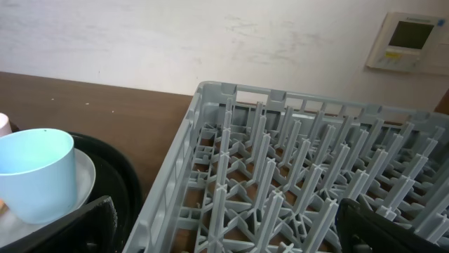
Report the 3D vector pointing from the gripper's fingertips to the blue cup. Axes: x right, y down, z forward. Units: centimeters.
(-16.8, 0.8, 11.0)
